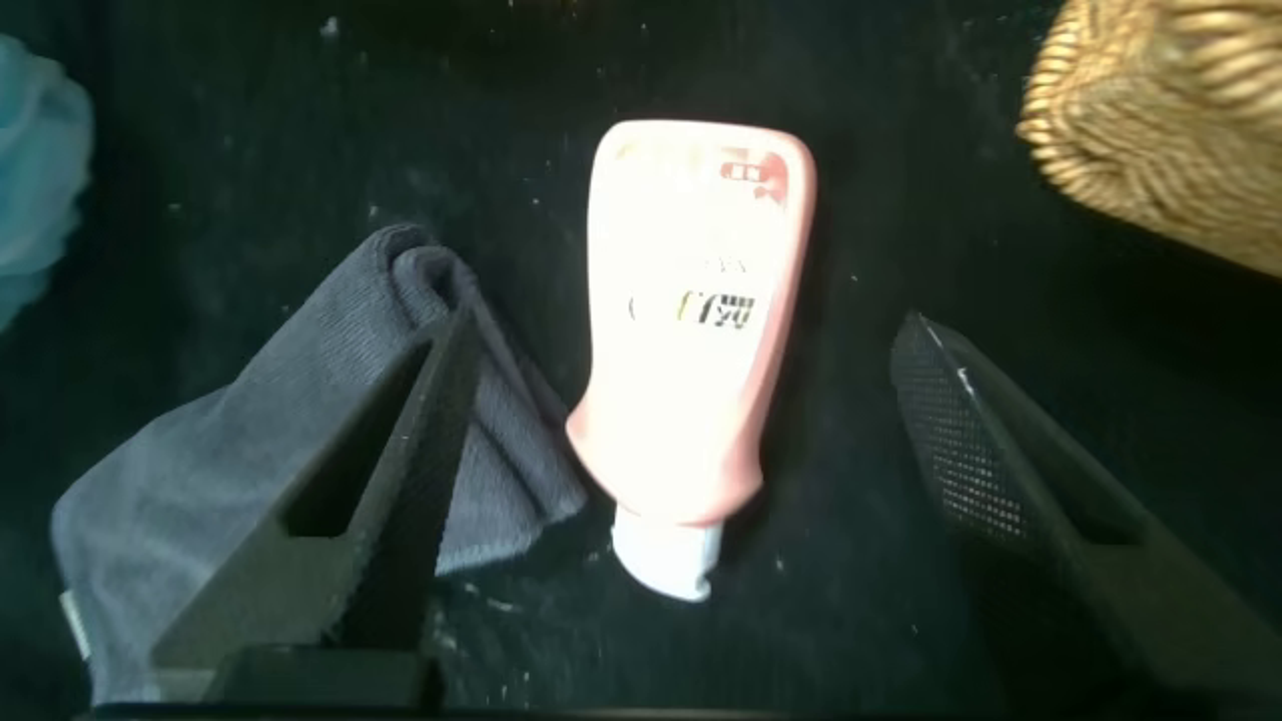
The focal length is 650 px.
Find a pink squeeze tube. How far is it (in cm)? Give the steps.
Position in the image: (690, 391)
Endpoints: (650, 587), (711, 123)
Span in pixels = sqrt((711 - 650)**2 + (587 - 123)**2) = 468 px
Physical span ~ 11.5 cm
Depth = focal length * physical span / span in pixels = 650 * 11.5 / 468 = 16.0 cm
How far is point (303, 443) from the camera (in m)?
0.175
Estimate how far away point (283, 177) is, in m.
0.205
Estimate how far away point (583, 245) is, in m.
0.183
